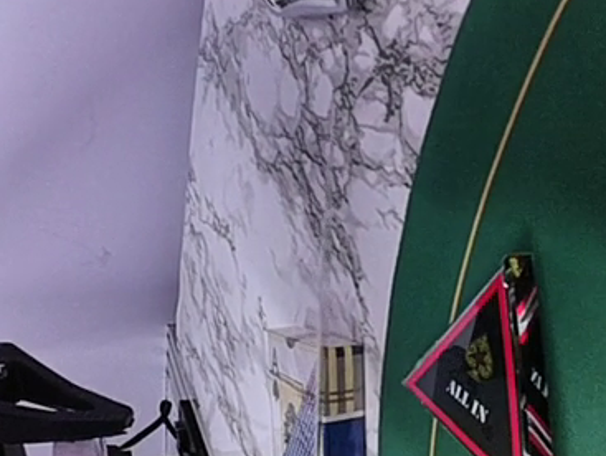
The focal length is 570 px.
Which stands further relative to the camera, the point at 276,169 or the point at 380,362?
the point at 276,169

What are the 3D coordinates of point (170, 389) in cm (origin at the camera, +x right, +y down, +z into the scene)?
(-17.0, 20.8, 70.3)

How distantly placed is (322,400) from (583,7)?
17.6 centimetres

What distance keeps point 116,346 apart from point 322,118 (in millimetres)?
531

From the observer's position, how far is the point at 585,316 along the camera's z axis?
0.127m

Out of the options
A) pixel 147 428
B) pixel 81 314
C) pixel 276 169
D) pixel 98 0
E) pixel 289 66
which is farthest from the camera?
pixel 147 428

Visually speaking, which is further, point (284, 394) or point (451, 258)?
point (284, 394)

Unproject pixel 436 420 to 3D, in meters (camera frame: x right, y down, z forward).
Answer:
(0.046, 0.066, 0.184)

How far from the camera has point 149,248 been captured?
2.112 feet

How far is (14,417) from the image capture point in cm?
18.8

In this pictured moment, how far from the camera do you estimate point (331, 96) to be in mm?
261

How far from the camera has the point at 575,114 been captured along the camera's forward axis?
0.421 feet

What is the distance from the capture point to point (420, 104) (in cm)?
19.5

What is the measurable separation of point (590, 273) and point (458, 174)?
59 mm

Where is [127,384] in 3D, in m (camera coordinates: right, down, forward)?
(-0.236, 0.212, 0.727)

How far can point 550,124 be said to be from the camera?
0.448 feet

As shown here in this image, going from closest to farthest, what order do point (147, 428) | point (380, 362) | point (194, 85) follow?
point (380, 362) → point (194, 85) → point (147, 428)

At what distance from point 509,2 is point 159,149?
0.493 meters

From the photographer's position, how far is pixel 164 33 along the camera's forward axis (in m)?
0.535

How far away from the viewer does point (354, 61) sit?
0.239m

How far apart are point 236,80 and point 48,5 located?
0.778ft

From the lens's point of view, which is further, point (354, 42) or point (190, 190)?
point (190, 190)

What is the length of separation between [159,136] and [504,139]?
1.592 ft
